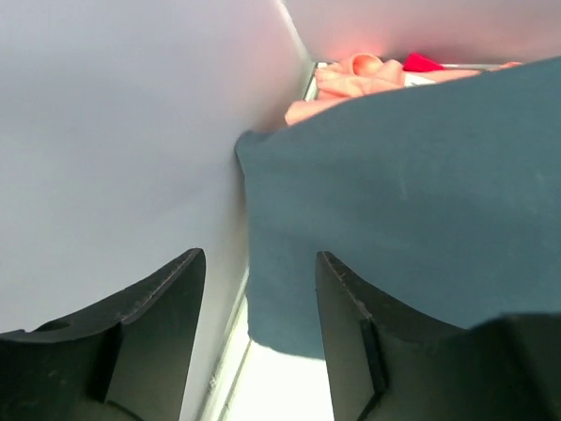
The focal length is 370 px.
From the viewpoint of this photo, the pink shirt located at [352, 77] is 31.3 centimeters away.
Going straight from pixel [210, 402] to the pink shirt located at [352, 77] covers 35.6 centimeters.
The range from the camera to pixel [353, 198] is 28.4 centimeters.
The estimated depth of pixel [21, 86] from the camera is 16.7 centimeters.
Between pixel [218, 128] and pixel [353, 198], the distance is 13.0 centimeters.
